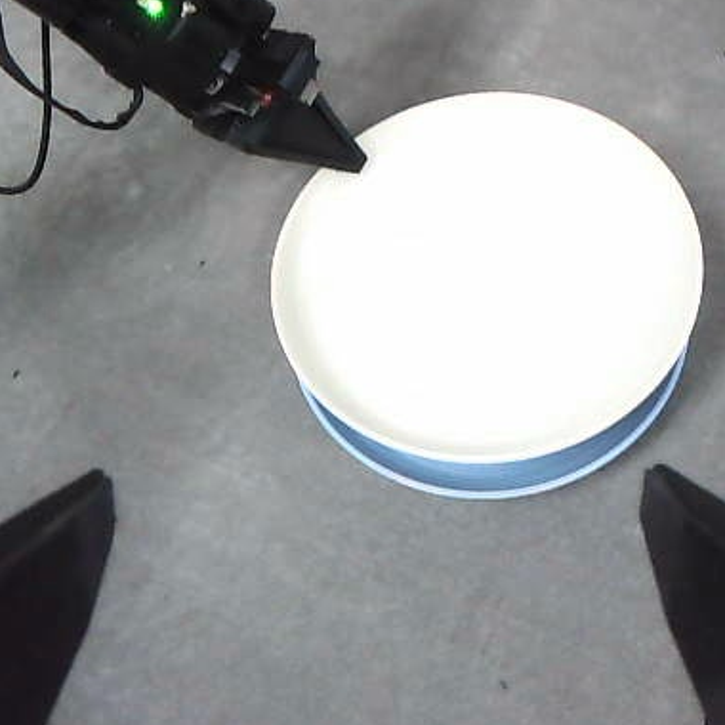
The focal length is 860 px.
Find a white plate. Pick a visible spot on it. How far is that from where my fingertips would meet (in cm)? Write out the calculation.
Where the fingertips would meet: pixel (384, 495), depth ≈ 12.3 cm
White plate: pixel (487, 292), depth ≈ 42.6 cm
Forward = object depth − fingertip depth = 42.6 − 12.3 = 30.3 cm
Right of the fingertips ≈ 5.4 cm
Down from the fingertips ≈ -2.8 cm
Straight-line distance = √(forward² + right² + down²) = √(30.3² + 5.4² + (-2.8)²) = 30.9 cm
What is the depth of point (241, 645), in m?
0.39
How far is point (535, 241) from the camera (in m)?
0.43
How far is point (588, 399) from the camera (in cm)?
38.5
